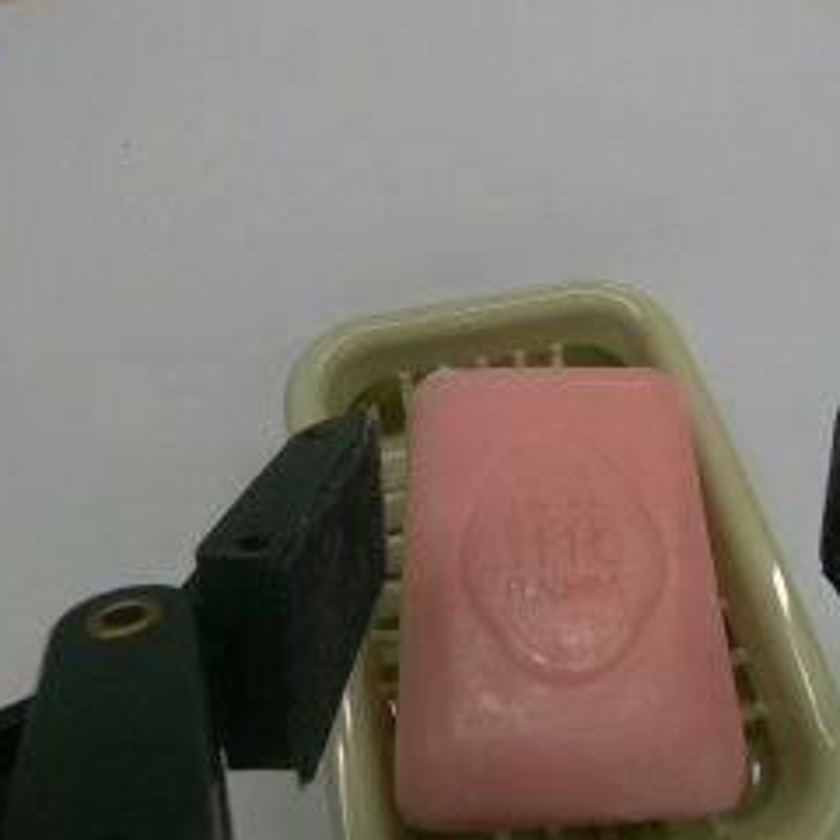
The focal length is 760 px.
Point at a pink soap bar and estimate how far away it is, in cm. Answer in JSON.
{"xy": [568, 715], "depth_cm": 10.0}
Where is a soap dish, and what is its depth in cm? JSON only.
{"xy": [572, 323], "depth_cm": 17.0}
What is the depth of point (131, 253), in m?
0.210
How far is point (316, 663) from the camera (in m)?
0.074
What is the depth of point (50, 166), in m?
0.226
